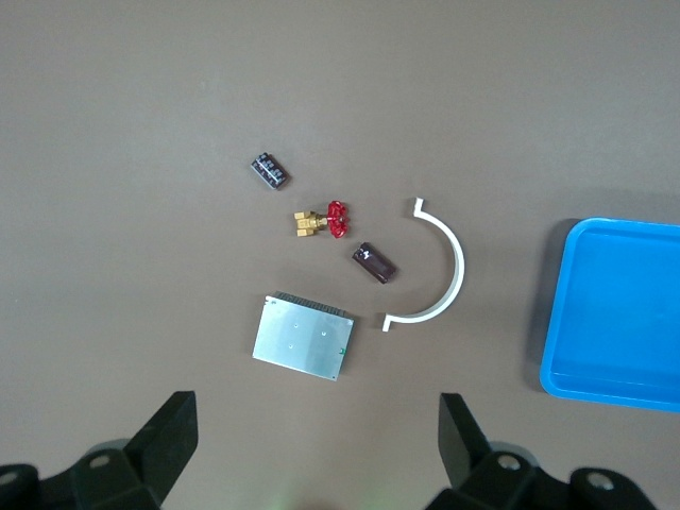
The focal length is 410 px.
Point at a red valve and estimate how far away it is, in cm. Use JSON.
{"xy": [338, 220], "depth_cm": 56.2}
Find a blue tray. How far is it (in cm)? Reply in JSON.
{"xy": [612, 344], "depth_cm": 60.3}
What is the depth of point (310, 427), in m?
0.660
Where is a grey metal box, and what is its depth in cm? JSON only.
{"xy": [303, 334], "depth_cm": 59.5}
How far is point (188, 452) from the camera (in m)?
0.142
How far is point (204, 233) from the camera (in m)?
0.619
